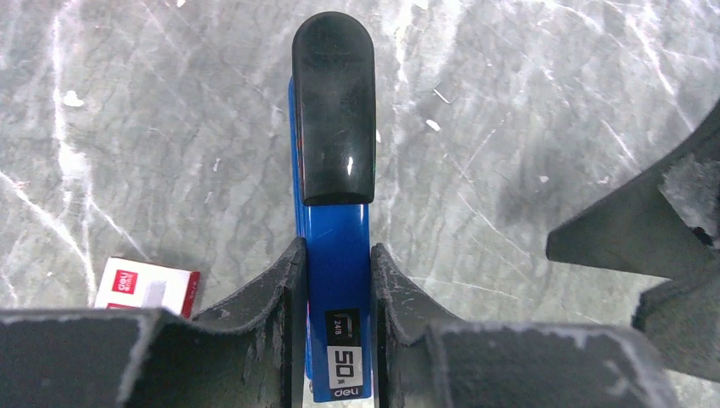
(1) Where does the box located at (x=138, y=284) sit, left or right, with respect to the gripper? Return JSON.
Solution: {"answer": "left"}
